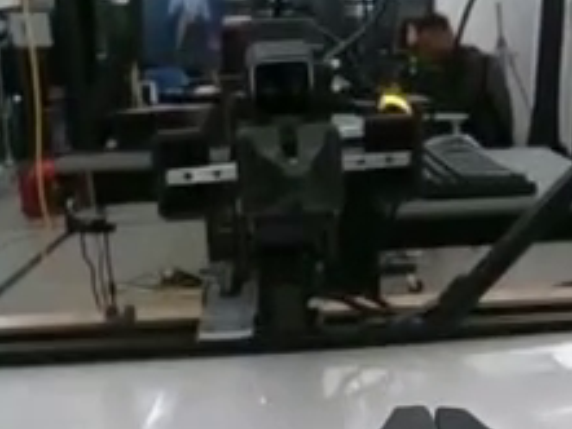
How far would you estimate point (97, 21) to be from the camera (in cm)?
121.7

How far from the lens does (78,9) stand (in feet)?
3.883

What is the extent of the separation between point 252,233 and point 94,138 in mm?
565

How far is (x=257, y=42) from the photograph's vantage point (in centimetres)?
63.8

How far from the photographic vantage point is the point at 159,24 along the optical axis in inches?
46.02

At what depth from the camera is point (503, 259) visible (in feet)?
2.523

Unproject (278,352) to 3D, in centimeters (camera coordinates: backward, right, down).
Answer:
(-75.6, -0.6, 12.6)

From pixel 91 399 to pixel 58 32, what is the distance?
67.5 centimetres

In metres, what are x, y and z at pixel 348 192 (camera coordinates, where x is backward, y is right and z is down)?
(-0.618, 0.046, -0.015)

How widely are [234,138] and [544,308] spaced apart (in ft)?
1.277

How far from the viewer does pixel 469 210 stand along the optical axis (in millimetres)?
1141

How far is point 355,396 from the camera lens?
64.2cm

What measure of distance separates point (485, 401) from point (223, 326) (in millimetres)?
273

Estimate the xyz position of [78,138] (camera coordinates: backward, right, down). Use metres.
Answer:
(-1.210, -0.285, -0.103)

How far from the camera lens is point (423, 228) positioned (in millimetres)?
1148

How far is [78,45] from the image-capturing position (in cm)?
119.0
